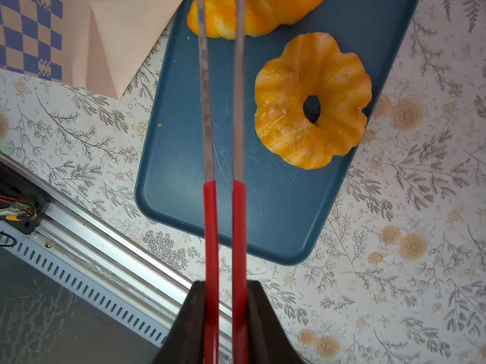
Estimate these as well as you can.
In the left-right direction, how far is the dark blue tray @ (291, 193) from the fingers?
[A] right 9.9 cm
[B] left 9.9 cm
[A]
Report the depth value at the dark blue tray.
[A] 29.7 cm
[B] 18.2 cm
[A]
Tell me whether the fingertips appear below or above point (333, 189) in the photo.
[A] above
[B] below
[B]
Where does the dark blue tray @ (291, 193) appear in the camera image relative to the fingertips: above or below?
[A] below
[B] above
[B]
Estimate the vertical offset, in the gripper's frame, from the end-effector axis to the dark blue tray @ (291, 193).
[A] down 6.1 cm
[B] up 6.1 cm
[A]
